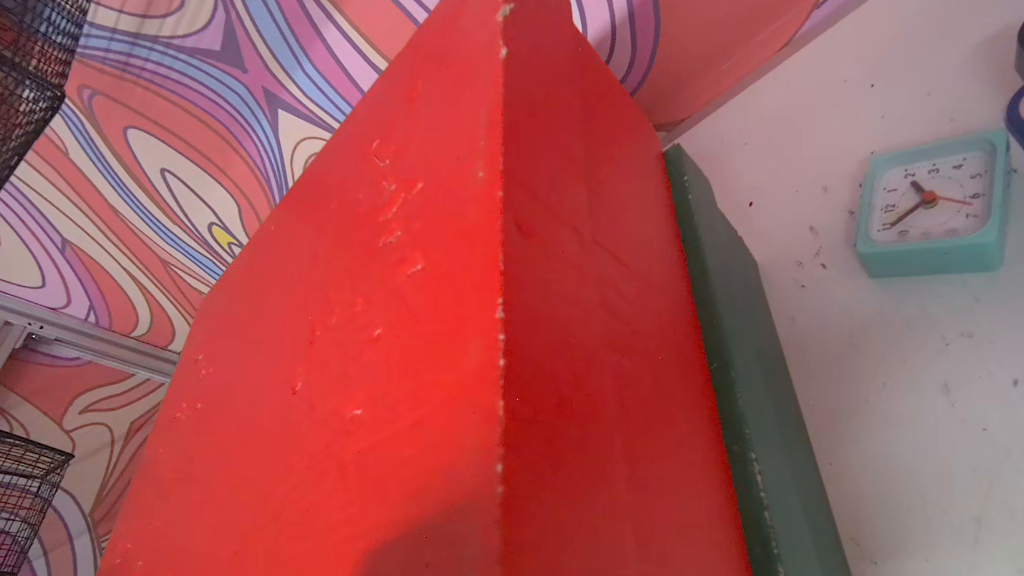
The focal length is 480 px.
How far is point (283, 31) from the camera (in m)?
0.398
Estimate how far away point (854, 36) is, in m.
0.354
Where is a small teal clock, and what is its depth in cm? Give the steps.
Location: (931, 220)
Opposite edges: (928, 145), (936, 273)
Apparent size = √((936 − 928)² + (273 − 145)²) = 128 px
Actual size ≈ 6.6 cm
Depth = focal length × actual size / apparent size = 480 × 6.6 / 128 = 24.8 cm
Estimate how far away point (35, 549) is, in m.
0.583
